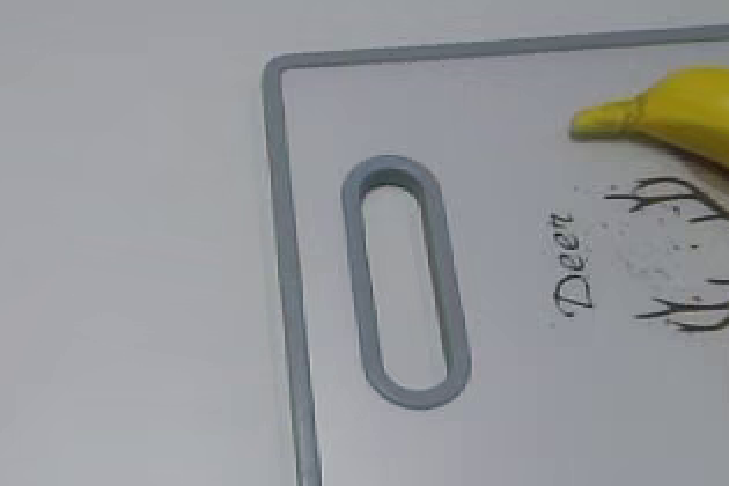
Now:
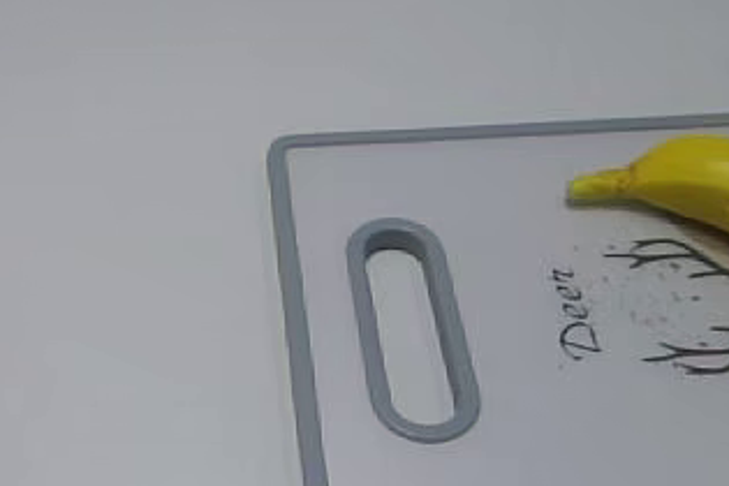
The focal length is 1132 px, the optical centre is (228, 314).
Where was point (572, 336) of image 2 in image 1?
[566, 291]
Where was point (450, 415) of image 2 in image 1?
[441, 379]
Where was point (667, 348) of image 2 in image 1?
[661, 303]
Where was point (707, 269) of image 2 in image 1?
[708, 212]
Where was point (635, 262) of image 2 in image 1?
[636, 205]
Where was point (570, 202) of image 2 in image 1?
[574, 135]
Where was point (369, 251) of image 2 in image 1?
[364, 190]
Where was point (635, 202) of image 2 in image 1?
[641, 136]
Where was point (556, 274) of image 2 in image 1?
[554, 219]
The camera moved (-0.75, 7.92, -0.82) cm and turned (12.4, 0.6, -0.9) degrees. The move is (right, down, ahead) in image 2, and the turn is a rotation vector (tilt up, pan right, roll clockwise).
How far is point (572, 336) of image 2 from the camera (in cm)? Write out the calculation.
Same point in image 1: (566, 291)
Lens distortion: small
Without the rotation = (566, 291) rotated by (-12.4, -0.6, 0.9) degrees = (558, 544)
Parallax in y = 544 - 336 = 208 px
Pixels from centre = 544 - 314 = 230 px
Depth = (focal length · move down - pixels from centre · move ahead) / parallax = (1132 · 7.92 - 230 · (-0.82)) / 208 = (8965.44 - (-188.6)) / 208 = 9154.04 / 208 = 44.0 cm
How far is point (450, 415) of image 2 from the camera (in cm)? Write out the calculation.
Same point in image 1: (441, 379)
Lens distortion: small
Without the rotation = (441, 379) rotated by (-12.4, -0.6, 0.9) degrees = (433, 635)
Parallax in y = 635 - 415 = 220 px
Pixels from centre = 635 - 314 = 321 px
Depth = (focal length · move down - pixels from centre · move ahead) / parallax = (1132 · 7.92 - 321 · (-0.82)) / 220 = (8965.44 - (-263.22)) / 220 = 9228.66 / 220 = 41.9 cm
